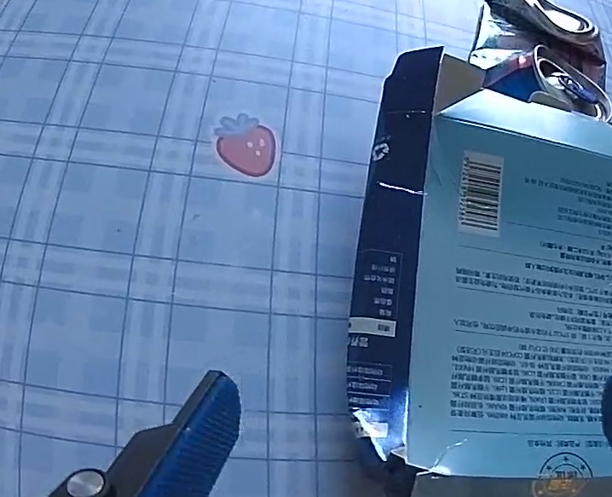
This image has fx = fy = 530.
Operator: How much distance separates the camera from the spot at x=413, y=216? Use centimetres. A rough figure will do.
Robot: 18
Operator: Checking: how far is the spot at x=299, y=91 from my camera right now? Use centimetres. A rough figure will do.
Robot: 23
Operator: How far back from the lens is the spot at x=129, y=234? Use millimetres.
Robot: 187
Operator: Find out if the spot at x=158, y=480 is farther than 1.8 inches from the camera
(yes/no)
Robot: Yes
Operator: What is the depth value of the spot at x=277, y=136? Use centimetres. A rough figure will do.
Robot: 22
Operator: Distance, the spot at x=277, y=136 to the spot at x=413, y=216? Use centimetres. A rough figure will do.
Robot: 7
